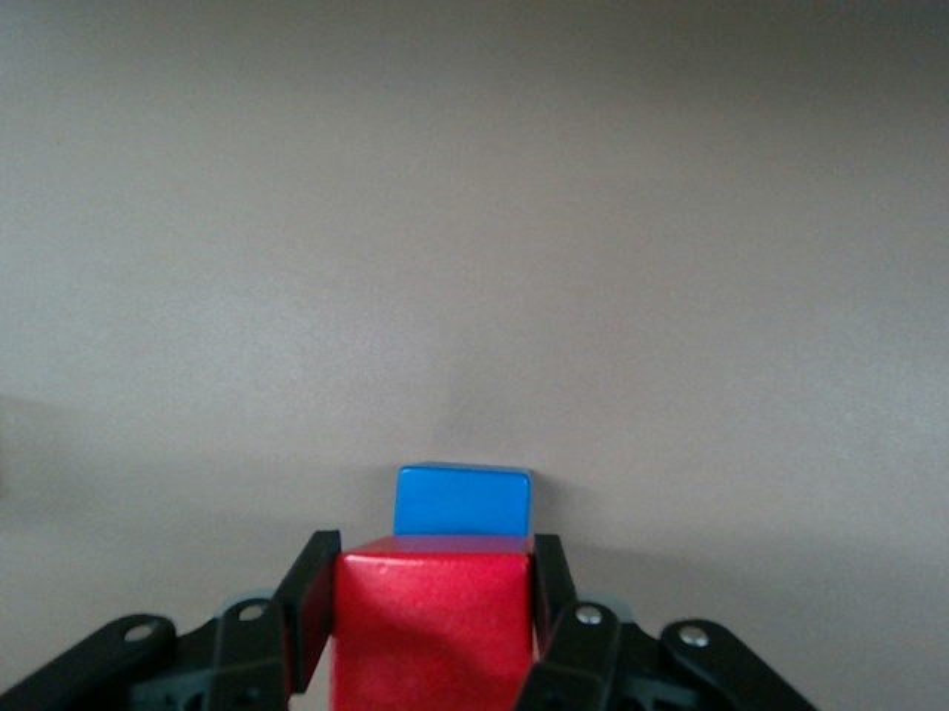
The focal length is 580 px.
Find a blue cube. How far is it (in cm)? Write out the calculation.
Pixel: (463, 499)
Edges: (395, 499), (531, 502)
Apparent size = sqrt((531 - 395)^2 + (502 - 499)^2) = 136 px
True size: about 4.9 cm
Depth = focal length * true size / apparent size = 580 * 4.9 / 136 = 20.9 cm
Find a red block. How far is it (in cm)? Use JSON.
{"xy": [429, 622], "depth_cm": 14.5}
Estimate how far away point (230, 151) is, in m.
0.293
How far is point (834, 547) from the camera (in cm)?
23.9
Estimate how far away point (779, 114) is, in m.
0.267
